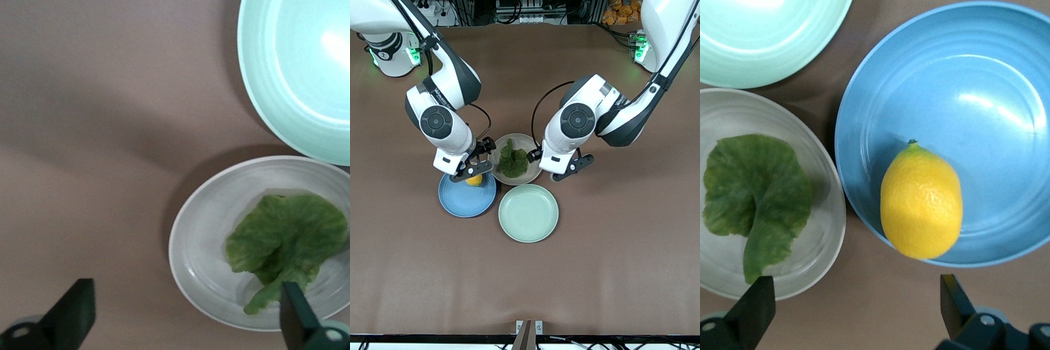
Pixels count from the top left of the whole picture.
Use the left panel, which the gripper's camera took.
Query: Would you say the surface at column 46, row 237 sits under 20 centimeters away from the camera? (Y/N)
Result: N.
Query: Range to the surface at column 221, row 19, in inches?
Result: 9.4 inches.
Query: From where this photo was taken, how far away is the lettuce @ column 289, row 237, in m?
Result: 0.292 meters.
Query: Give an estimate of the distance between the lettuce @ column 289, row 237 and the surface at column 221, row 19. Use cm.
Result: 19.8 centimeters.
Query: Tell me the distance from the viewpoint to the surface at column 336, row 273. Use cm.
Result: 31.3 centimeters.
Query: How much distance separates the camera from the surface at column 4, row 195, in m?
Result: 0.322 meters.
